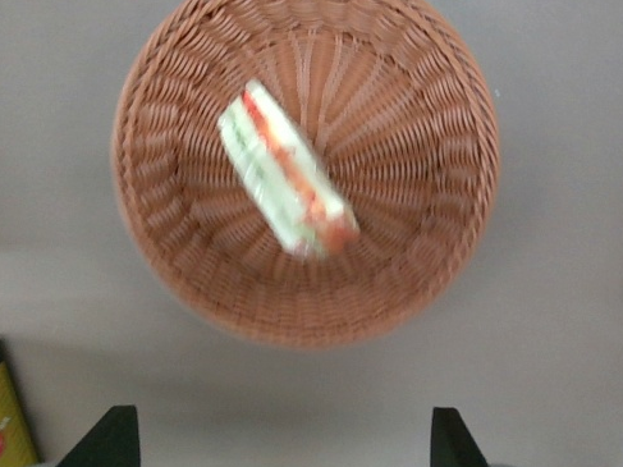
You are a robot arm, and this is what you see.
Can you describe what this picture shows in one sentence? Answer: Seen from above, a wrapped sandwich lies in a round brown woven basket on a grey surface, with two dark gripper fingertips at the bottom edge and part of a yellow object in the lower left corner.
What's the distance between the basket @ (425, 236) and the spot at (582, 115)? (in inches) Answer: 6.5 in
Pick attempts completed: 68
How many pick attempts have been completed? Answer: 68 pick attempts
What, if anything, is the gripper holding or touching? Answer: Nothing
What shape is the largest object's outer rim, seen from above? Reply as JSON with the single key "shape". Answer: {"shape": "round"}
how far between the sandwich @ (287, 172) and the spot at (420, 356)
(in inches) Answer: 10.1 in
